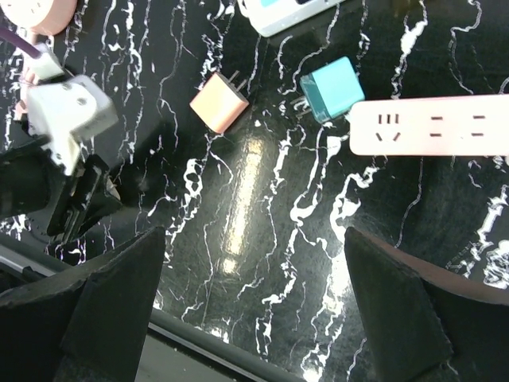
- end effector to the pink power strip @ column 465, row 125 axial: 109 mm
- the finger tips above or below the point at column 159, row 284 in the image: above
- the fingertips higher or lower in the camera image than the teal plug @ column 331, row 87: lower
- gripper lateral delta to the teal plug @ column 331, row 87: right 65 mm
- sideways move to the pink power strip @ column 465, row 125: right 160 mm
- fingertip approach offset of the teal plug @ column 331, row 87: 158 mm
